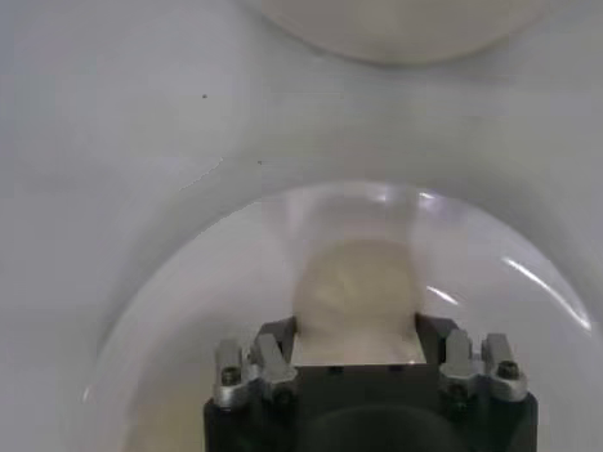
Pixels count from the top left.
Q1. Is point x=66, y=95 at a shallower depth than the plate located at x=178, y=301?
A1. Nope.

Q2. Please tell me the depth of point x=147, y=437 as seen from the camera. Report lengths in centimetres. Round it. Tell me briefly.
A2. It's roughly 26 cm from the lens.

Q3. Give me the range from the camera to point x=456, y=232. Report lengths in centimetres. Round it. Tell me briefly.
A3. The camera is 27 cm from point x=456, y=232.

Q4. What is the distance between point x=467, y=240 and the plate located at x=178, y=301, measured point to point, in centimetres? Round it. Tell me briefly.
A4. 18 cm

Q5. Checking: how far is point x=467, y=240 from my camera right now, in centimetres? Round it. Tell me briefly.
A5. Its depth is about 27 cm.

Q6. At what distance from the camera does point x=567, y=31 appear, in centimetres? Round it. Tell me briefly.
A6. About 31 cm from the camera.

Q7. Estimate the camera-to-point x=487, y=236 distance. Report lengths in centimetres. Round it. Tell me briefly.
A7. It's 26 cm away.

